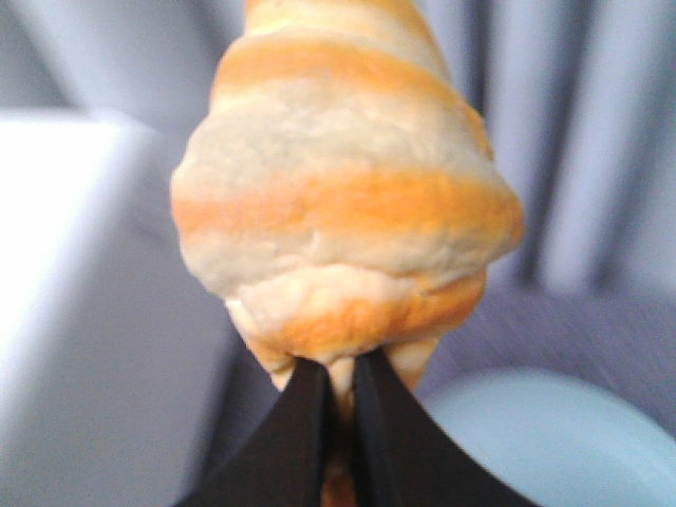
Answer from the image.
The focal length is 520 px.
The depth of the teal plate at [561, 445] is fourteen inches.
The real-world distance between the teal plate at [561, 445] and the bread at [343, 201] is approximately thirteen inches.
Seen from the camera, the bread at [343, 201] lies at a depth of four inches.
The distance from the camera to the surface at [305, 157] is four inches.
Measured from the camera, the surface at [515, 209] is four inches away.
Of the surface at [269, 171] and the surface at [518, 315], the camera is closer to the surface at [269, 171].
